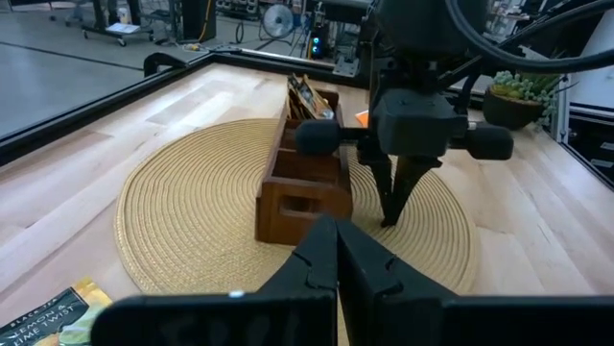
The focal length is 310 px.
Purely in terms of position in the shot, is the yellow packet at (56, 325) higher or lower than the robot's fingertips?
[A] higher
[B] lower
B
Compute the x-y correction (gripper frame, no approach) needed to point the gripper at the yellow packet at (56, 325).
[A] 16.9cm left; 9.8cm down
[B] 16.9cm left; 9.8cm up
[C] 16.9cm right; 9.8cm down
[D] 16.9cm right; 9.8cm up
A
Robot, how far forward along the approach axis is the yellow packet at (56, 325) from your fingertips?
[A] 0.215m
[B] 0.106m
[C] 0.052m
C
